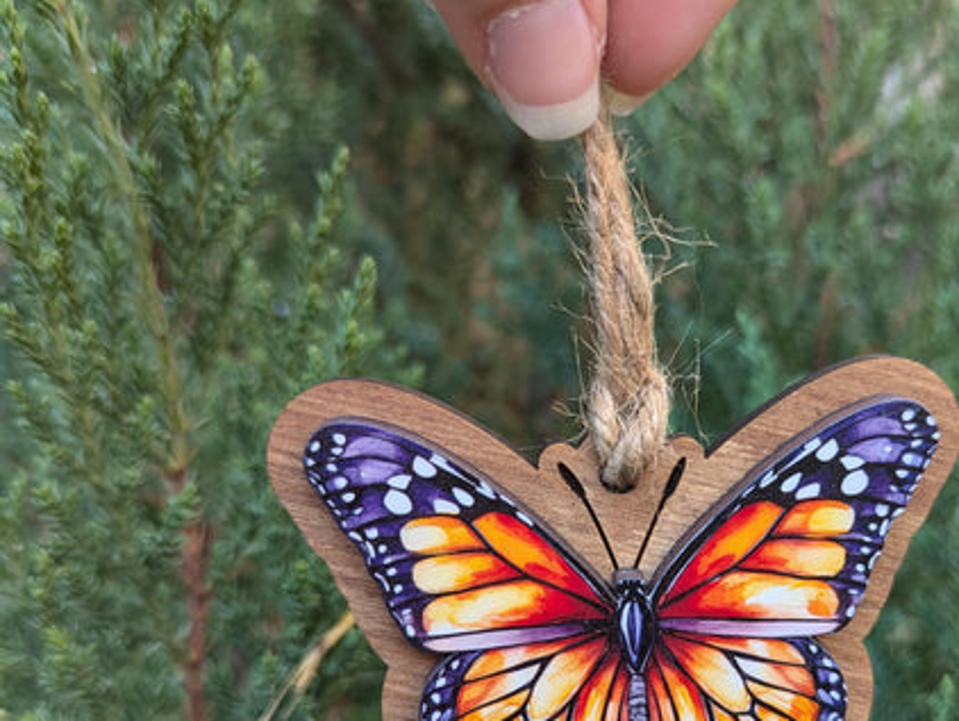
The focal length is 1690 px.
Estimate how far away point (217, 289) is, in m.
0.213
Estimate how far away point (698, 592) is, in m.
0.184
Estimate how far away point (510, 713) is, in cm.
18.4
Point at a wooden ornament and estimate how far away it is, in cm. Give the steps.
Position in the image: (623, 599)
Edges: (351, 606), (889, 585)
Size in the image = √((889 - 351)² + (606 - 585)²) = 538 px
True size ≈ 5.9 cm
Distance = focal length × true size / size in the image = 1690 × 5.9 / 538 = 18.5 cm
